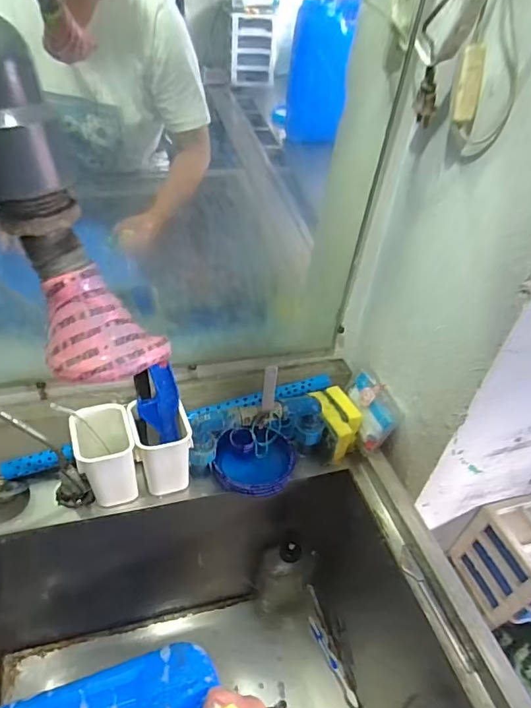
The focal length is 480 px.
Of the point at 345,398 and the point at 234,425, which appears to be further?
the point at 345,398

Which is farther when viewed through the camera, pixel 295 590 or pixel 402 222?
pixel 295 590

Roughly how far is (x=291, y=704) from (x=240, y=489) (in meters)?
0.475

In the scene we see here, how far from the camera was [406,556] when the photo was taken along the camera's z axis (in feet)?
1.990

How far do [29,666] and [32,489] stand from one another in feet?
1.452

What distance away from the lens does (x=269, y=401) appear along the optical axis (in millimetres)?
607

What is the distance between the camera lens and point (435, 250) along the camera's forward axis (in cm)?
61.4

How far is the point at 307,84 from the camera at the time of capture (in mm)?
2336

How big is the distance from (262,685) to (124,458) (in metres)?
0.560

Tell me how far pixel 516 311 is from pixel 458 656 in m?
0.389

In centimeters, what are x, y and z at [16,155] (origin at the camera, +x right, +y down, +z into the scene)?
(-11.0, -8.1, 23.3)

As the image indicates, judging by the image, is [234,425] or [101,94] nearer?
[234,425]

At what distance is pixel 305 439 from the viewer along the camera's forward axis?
0.709m

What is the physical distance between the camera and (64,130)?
3.902ft

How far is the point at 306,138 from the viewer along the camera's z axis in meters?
2.406

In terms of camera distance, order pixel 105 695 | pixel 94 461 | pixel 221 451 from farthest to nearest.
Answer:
pixel 221 451 > pixel 94 461 > pixel 105 695

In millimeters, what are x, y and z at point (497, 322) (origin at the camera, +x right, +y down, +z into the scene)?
(238, -22, 521)

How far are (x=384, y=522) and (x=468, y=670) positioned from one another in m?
0.210

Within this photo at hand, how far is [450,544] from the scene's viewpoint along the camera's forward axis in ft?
2.803

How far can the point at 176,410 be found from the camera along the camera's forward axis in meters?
0.636

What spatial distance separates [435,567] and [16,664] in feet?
2.568

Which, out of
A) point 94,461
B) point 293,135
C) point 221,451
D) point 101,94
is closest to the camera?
point 94,461

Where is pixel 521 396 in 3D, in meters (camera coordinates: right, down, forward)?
(0.309, 0.061, 0.592)
